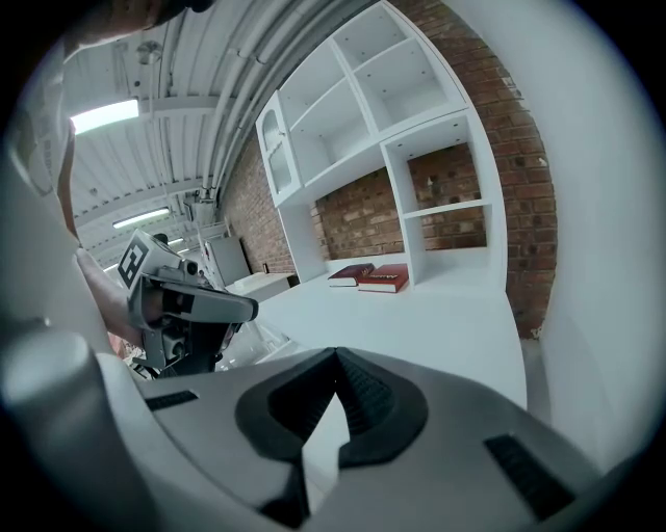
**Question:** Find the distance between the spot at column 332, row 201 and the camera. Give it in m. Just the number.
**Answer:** 1.010

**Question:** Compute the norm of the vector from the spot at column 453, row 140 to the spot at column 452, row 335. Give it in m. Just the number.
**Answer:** 0.623

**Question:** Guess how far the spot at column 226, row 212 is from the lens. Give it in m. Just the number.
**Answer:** 2.850

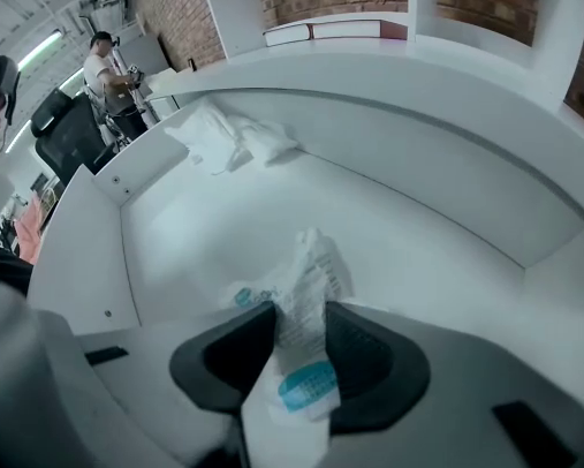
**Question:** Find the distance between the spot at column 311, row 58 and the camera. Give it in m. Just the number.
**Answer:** 0.068

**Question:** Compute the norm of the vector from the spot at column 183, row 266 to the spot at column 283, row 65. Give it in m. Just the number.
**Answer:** 0.205

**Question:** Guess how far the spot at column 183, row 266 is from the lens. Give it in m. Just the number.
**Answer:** 0.174

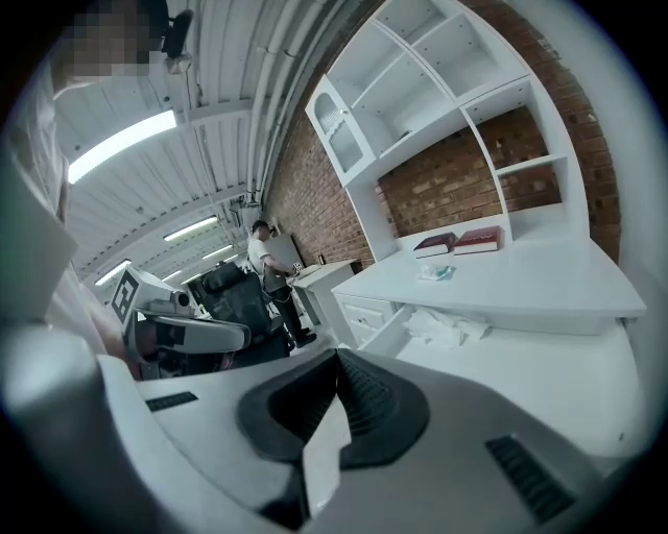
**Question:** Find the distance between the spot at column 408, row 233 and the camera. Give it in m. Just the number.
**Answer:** 1.043

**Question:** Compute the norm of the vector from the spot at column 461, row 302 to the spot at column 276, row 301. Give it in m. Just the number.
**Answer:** 1.694

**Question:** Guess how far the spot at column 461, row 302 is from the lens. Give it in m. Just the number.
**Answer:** 0.293

